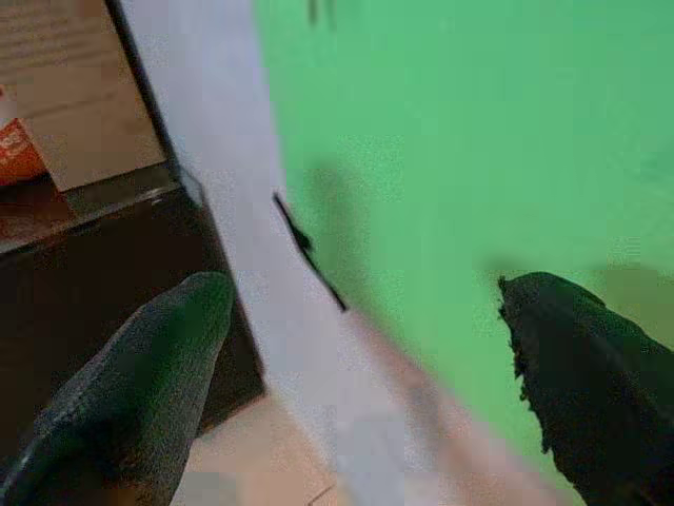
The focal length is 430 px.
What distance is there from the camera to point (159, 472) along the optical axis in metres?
0.07

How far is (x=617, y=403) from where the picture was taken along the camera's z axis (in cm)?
6.4

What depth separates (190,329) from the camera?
7.5 centimetres

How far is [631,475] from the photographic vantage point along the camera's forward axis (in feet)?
0.20

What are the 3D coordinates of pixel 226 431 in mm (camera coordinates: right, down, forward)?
(-228, 377, 882)

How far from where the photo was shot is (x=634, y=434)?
0.06 metres

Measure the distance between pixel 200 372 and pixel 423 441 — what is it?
0.34 metres

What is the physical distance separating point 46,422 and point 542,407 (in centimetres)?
8.6

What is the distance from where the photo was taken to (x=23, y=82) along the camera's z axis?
0.62 m

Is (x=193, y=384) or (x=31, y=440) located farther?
(x=193, y=384)

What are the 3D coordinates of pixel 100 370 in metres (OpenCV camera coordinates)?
(-0.034, 0.017, 0.062)

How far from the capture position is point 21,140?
0.70 metres

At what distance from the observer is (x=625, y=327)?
0.236 feet

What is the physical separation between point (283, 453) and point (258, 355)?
0.648 feet

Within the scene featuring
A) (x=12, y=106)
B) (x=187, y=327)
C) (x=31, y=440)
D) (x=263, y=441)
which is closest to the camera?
(x=31, y=440)

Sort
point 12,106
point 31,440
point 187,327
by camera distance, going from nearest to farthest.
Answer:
1. point 31,440
2. point 187,327
3. point 12,106

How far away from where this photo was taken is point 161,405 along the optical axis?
64 millimetres

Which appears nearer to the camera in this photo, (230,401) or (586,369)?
(586,369)

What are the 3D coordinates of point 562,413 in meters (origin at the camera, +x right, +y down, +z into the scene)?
(0.042, 0.030, 0.078)

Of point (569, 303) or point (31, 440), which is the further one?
point (569, 303)

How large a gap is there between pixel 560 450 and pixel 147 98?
2.611 ft

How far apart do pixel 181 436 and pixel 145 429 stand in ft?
0.05
